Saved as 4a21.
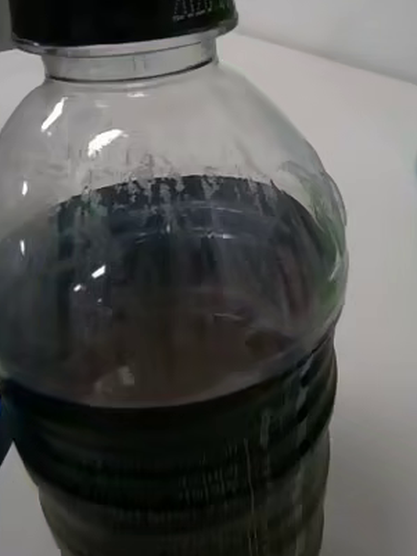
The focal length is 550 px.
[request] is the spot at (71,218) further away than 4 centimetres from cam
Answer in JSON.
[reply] {"result": true}
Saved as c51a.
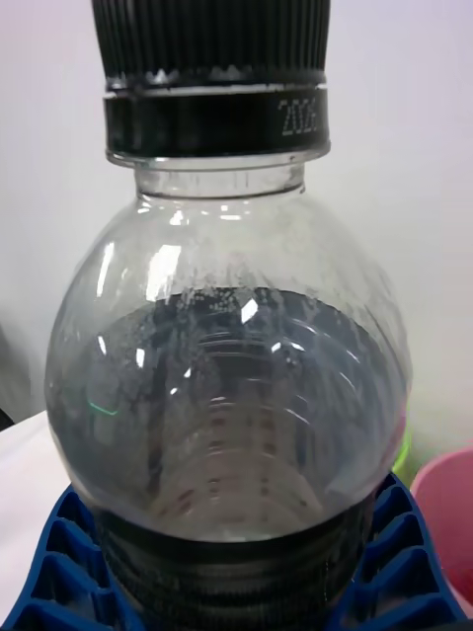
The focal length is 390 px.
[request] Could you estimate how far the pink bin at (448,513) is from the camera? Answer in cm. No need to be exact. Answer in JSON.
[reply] {"result_cm": 31}
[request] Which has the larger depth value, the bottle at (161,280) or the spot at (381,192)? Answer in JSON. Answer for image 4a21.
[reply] {"result": "spot at (381,192)"}
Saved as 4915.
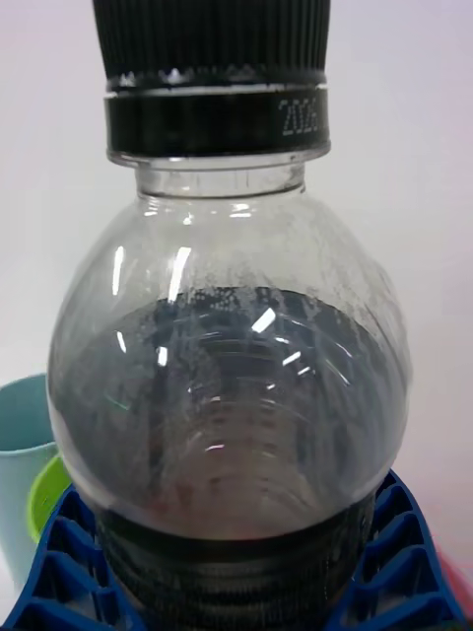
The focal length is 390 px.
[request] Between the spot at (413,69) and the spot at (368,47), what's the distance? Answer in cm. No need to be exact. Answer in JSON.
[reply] {"result_cm": 4}
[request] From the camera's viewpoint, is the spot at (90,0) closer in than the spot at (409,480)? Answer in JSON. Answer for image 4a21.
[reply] {"result": true}
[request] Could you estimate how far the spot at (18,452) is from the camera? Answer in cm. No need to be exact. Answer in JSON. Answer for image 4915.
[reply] {"result_cm": 36}
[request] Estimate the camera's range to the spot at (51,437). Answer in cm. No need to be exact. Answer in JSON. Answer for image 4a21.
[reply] {"result_cm": 9}
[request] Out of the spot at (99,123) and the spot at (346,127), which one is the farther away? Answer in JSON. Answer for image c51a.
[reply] {"result": "spot at (99,123)"}
